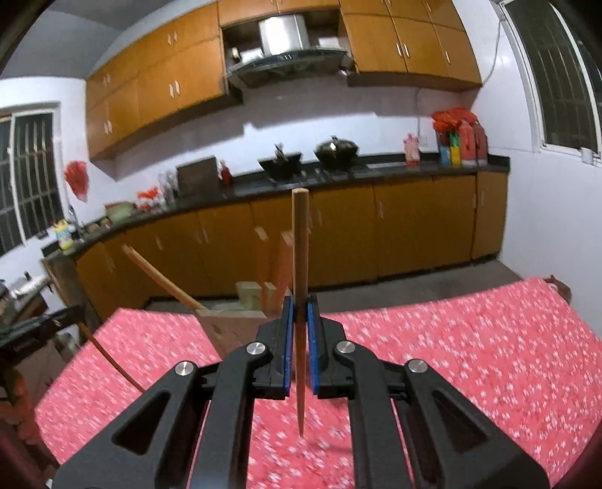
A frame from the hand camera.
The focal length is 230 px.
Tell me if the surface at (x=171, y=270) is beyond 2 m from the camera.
No.
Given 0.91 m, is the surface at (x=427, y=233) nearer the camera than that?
No.
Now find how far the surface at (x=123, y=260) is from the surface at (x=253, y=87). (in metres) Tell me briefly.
Measured point to point, the surface at (x=253, y=87) and the surface at (x=123, y=260) are 1.76 m apart.
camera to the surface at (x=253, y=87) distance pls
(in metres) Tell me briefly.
The camera is separated from the surface at (x=253, y=87) by 1.57 m.
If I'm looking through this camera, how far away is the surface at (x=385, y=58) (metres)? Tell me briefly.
Measured from the camera, the surface at (x=385, y=58) is 1.15 m away.
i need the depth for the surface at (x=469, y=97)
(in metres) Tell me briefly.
The range from the camera to the surface at (x=469, y=97) is 1.34 m.
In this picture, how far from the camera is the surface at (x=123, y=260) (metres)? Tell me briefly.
From the lens, the surface at (x=123, y=260) is about 1.46 m away.
